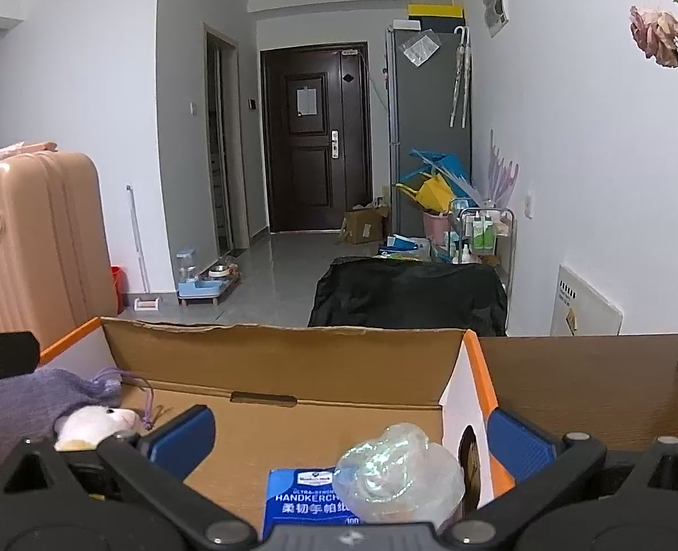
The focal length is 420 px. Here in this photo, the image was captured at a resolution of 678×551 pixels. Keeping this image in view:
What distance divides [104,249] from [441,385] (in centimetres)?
39.4

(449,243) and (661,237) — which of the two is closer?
(661,237)

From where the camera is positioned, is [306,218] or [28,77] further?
[306,218]

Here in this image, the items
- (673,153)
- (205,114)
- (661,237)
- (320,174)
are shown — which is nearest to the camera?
(673,153)

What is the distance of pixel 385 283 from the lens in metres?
1.098

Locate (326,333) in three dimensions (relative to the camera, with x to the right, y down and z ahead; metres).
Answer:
(-0.009, 0.042, 0.304)

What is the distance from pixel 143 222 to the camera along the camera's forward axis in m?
2.548

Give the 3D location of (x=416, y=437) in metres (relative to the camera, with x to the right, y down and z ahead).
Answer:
(0.037, 0.077, 0.188)

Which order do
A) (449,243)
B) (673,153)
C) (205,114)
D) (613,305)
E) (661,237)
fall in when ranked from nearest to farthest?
(673,153) < (661,237) < (613,305) < (449,243) < (205,114)

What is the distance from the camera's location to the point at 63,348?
29.0 cm

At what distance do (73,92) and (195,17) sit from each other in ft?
3.520

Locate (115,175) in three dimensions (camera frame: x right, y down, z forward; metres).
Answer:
(-1.477, -0.688, 2.447)

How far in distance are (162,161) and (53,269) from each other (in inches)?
93.89

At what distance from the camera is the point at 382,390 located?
0.310 metres

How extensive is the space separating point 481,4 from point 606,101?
5.143 feet

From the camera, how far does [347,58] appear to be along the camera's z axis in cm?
408.5

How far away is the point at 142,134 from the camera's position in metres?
2.358

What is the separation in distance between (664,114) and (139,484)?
3.149ft

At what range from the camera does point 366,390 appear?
31.3cm

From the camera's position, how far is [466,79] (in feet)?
8.134

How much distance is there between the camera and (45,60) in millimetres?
2206

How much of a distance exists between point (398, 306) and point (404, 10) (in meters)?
3.994
